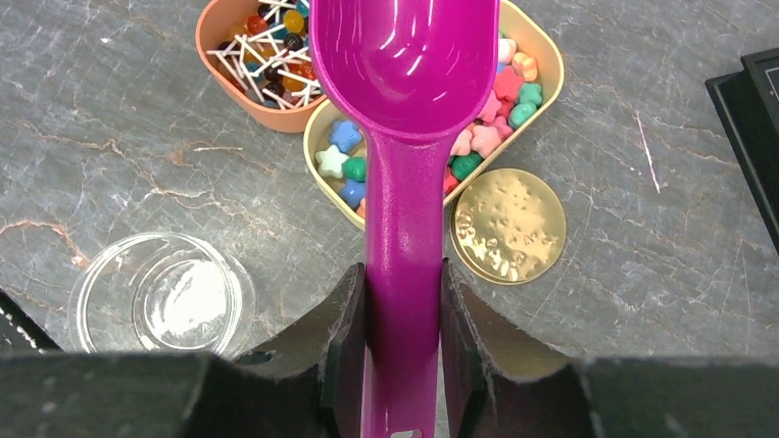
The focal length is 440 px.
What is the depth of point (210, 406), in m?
0.034
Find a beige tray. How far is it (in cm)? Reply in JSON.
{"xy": [519, 28], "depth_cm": 32.1}
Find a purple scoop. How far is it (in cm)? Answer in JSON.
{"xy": [401, 30], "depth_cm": 14.9}
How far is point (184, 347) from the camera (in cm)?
28.5
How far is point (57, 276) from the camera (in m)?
0.286
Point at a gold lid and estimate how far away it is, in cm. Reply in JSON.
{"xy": [509, 215], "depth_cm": 31.4}
